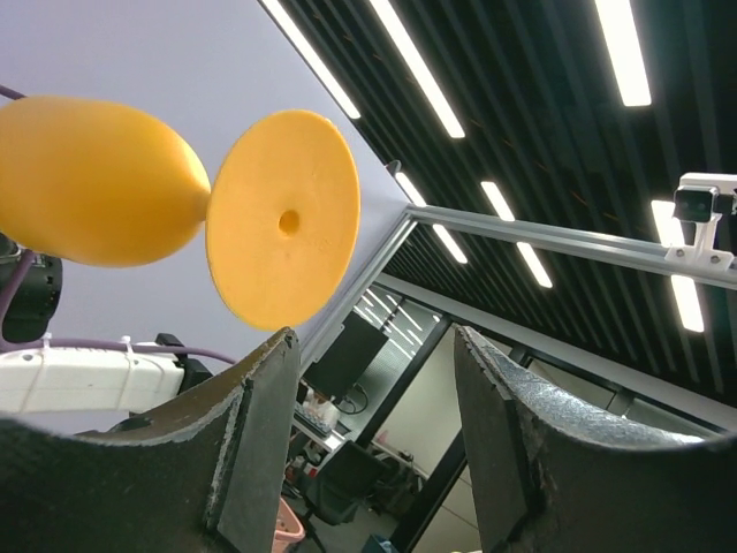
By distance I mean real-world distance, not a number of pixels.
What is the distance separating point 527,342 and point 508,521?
4.601 m

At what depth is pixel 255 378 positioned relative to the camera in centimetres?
9.8

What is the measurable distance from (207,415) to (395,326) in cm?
535.9

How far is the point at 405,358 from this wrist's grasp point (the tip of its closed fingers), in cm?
503.9

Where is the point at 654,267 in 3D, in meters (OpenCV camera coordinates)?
(0.385, -0.013, 0.613)

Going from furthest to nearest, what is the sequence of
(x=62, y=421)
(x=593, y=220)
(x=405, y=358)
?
(x=405, y=358) → (x=593, y=220) → (x=62, y=421)

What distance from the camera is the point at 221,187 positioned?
12.1 centimetres

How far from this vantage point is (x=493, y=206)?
3.028 metres

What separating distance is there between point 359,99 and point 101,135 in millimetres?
3163

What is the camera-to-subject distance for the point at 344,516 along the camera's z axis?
336.9 cm

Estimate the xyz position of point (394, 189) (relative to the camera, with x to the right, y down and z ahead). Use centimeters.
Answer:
(4.4, -19.5, 100.0)

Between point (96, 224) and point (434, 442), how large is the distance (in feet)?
15.369

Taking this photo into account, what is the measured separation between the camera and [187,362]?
0.454 m

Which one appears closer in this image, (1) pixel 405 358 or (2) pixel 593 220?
(2) pixel 593 220

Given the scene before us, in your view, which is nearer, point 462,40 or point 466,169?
point 462,40

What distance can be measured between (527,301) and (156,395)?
4.070 metres

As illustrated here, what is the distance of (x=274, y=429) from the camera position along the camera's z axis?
0.365ft

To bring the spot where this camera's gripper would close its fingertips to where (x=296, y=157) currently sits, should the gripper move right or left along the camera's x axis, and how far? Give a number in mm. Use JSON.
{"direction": "left", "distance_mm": 26}

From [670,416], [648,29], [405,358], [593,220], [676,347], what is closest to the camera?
[648,29]

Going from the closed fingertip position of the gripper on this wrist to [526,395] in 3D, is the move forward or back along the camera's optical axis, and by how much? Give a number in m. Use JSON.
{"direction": "back", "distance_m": 0.062}

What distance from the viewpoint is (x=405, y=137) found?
311.5cm

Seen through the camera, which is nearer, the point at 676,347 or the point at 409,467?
the point at 676,347

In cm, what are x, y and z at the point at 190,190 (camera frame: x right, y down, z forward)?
(-7.5, -3.5, 18.4)

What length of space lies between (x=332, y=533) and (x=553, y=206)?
3.152 metres

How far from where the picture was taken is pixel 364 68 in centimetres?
277.2

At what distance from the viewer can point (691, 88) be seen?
1609mm

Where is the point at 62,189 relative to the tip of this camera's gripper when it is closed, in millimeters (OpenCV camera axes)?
(-128, -55, 32)
